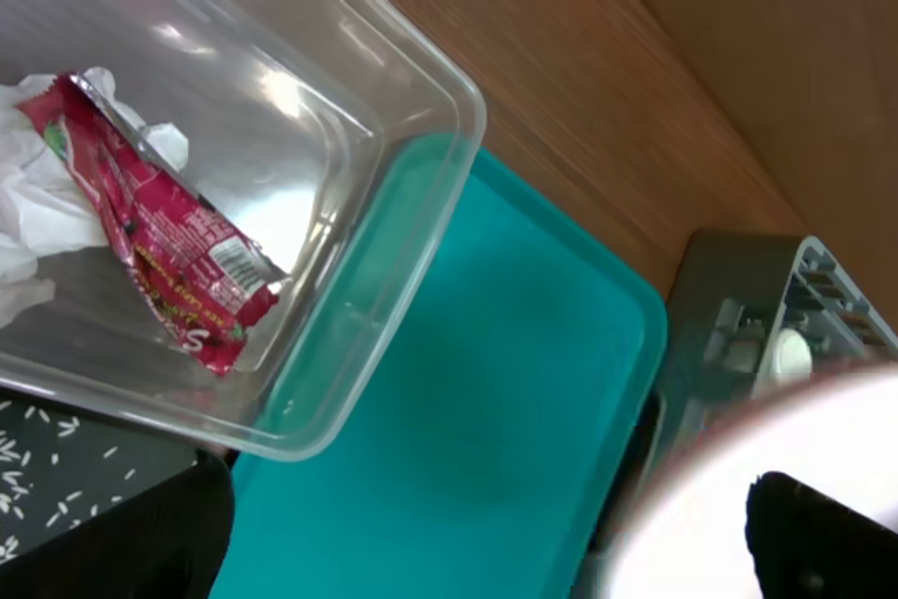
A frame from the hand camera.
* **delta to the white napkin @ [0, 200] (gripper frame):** Left: 19.1 centimetres, up: 1.6 centimetres, forward: 13.2 centimetres
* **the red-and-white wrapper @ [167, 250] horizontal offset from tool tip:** Left: 14.9 centimetres
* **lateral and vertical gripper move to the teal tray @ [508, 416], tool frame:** Right: 1.1 centimetres, down: 18.8 centimetres
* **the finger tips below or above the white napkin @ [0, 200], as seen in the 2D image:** Below
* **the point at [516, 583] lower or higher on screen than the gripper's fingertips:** Lower
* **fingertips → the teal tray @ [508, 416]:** 32.1 centimetres
